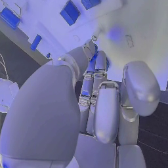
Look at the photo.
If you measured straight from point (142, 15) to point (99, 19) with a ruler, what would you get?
About 56 millimeters

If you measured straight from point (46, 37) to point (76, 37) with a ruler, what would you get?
About 81 millimeters

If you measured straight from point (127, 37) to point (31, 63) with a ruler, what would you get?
About 1111 millimeters

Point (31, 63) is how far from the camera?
About 961 millimeters

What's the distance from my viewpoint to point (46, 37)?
About 191 millimeters

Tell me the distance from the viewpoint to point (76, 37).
About 164 millimeters

